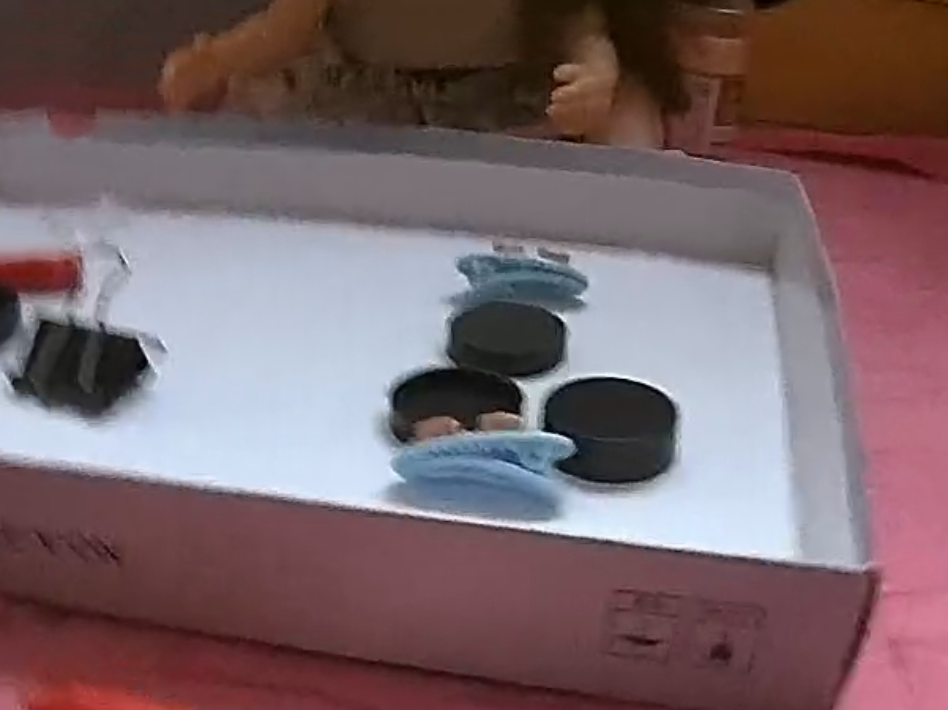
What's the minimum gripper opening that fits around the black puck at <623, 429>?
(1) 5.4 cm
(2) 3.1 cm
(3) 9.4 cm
(2) 3.1 cm
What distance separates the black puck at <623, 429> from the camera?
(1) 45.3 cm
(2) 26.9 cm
(2) 26.9 cm
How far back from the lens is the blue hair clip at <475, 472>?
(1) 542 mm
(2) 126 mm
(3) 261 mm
(3) 261 mm
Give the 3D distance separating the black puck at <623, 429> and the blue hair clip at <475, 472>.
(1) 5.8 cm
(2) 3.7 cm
(2) 3.7 cm
